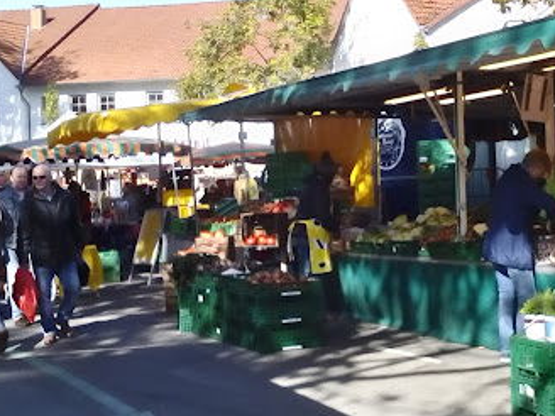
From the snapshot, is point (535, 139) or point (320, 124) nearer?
point (535, 139)

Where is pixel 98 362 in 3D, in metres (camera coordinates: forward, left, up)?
(10.01, 1.76, -1.53)

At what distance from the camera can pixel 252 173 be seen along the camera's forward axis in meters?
33.2

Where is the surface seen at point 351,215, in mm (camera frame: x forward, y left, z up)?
(13659, -1016, -105)

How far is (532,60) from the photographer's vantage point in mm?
9954

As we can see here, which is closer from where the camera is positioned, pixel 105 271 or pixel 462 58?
pixel 462 58

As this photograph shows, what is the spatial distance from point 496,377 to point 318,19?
21.1m

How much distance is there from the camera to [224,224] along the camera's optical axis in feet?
49.6

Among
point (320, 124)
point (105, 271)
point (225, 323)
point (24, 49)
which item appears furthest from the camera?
point (24, 49)

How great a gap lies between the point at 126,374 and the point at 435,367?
9.38ft

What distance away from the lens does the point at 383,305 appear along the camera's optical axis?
36.8 ft

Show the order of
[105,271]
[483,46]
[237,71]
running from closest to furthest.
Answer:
[483,46] < [105,271] < [237,71]

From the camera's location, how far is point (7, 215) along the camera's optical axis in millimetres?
12840

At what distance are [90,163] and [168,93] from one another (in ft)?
81.5

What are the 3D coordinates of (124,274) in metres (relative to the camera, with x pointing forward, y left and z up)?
(19.14, 2.90, -1.27)

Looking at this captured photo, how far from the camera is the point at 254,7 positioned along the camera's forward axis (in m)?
28.4

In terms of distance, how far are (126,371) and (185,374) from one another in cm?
66

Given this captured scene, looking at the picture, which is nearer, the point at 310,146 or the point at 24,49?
the point at 310,146

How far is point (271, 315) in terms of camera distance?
10.0 m

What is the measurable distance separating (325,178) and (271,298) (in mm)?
3055

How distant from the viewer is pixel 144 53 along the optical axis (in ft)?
165

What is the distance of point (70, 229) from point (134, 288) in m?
5.92

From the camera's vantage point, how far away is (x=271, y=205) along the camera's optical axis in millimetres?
14546
